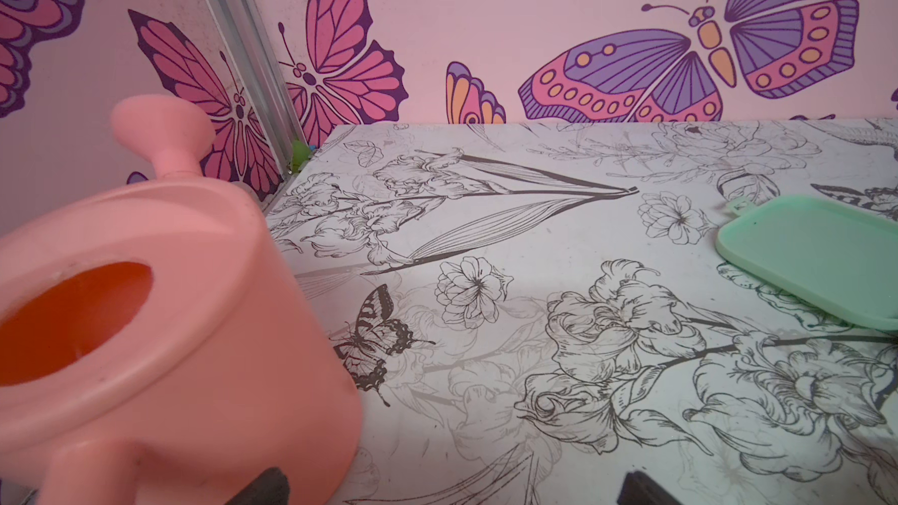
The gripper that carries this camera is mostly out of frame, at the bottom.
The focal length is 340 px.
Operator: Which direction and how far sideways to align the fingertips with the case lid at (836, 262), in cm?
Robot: Right by 26.0 cm
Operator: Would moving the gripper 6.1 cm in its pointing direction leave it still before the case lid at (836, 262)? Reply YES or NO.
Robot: YES
